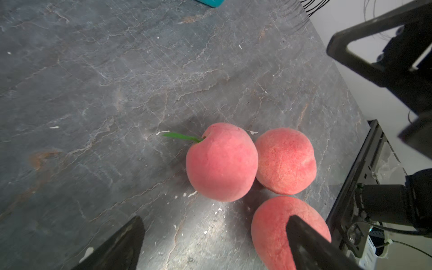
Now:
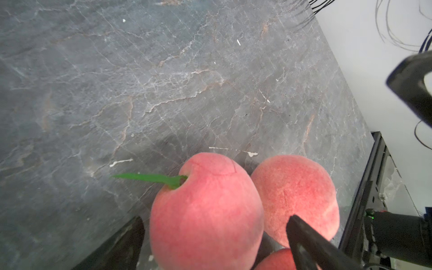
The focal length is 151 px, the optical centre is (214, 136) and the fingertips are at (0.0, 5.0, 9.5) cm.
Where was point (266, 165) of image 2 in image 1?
[263, 135]
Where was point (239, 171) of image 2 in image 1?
[241, 130]
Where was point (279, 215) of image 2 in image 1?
[271, 166]
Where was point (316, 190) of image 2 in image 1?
[297, 147]
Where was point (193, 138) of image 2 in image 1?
[208, 118]
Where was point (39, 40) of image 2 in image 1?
[111, 55]
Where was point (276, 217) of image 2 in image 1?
[270, 168]
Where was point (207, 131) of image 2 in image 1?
[218, 114]
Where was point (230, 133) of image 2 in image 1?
[235, 116]
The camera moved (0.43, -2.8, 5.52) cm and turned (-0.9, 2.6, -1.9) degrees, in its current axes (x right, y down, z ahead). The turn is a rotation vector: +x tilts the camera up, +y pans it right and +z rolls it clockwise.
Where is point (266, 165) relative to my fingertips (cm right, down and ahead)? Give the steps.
Match in image 1: (263, 135)
Lens distortion: small, but non-square pixels can throw off triangulation
Estimated depth ≈ 14.5 cm
Right of the camera ≈ 5.0 cm
Down from the camera ≈ 2.6 cm
Offset = (right, down, depth) − fingertips = (5.0, 2.6, 14.5) − (0.0, 5.0, 9.5) = (5.0, -2.4, 5.0) cm
Between the fingers? no
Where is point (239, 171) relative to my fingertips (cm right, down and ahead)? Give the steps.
Match in image 1: (241, 130)
Lens distortion: small
With the camera's turn undone = (241, 130) rotated by (0.9, -2.6, 1.9) degrees = (234, 128)
Shift in y = 128 − 171 = -43 px
Pixels from centre = 128 − 136 = -8 px
Depth = (focal length × move down − pixels from centre × move ahead) / shift = (151 × (-2.8) − (-8) × 5.52) / (-43) = (-422.8 − (-44.16)) / (-43) = -378.64 / (-43) = 8.8 cm
Right of the camera ≈ 1.4 cm
Down from the camera ≈ 1.9 cm
Offset = (right, down, depth) − fingertips = (1.4, 1.9, 8.8) − (0.0, 5.0, 9.5) = (1.4, -3.1, -0.7) cm
Between the fingers? no
